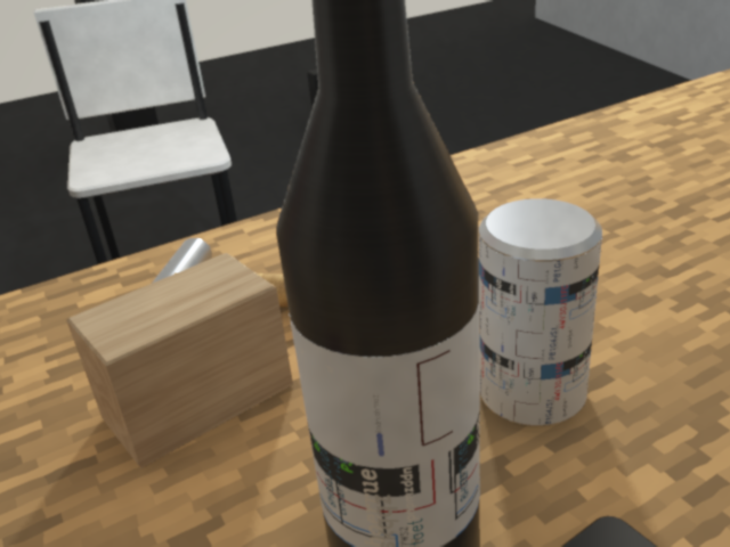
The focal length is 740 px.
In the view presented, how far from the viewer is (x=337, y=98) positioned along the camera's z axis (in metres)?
0.241

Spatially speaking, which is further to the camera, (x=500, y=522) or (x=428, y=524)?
(x=500, y=522)

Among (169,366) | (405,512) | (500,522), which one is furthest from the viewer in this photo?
(169,366)

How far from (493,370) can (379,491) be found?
0.485 ft

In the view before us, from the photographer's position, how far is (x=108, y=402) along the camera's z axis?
1.423 feet

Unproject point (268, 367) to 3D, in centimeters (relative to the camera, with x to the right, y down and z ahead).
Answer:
(-6.0, 5.9, 46.8)

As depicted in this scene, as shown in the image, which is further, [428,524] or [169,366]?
[169,366]

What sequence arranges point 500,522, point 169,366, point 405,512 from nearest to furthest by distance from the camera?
1. point 405,512
2. point 500,522
3. point 169,366

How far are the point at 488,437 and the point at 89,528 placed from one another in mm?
226

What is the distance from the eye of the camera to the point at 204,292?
0.448 m

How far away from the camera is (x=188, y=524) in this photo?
39.9 cm

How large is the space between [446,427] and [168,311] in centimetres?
20.7

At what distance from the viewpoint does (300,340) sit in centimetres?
28.3

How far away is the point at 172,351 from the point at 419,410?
189 millimetres

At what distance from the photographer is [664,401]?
445 mm

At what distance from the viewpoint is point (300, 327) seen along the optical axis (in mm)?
278

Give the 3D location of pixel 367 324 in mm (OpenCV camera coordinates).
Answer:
(1, 18, 257)

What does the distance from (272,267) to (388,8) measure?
412mm

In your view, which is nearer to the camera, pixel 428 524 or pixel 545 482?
pixel 428 524

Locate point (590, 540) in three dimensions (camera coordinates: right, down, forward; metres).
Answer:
(0.110, 0.130, 0.356)

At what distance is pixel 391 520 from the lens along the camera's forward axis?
310 millimetres

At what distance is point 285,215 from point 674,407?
0.295 m

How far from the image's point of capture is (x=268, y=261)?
63.1 cm
